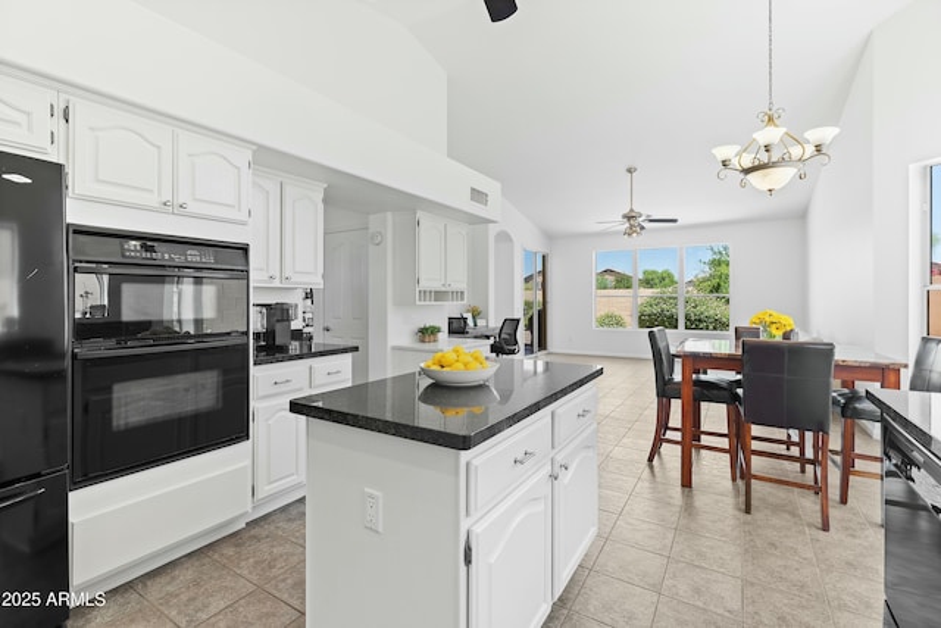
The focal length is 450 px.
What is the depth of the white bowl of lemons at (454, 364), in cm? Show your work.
Opposite edges: (420, 366), (497, 366)
Real size: about 30.3 cm
Apparent size = 497 - 420 = 77 px
Depth = focal length * real size / apparent size = 450 * 30.3 / 77 = 177.1 cm
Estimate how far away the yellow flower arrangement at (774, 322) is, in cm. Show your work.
Opposite edges: (751, 316), (792, 330)
Real size: about 33.9 cm
Apparent size = sqrt((792 - 751)^2 + (330 - 316)^2) = 43 px
Depth = focal length * real size / apparent size = 450 * 33.9 / 43 = 354.8 cm
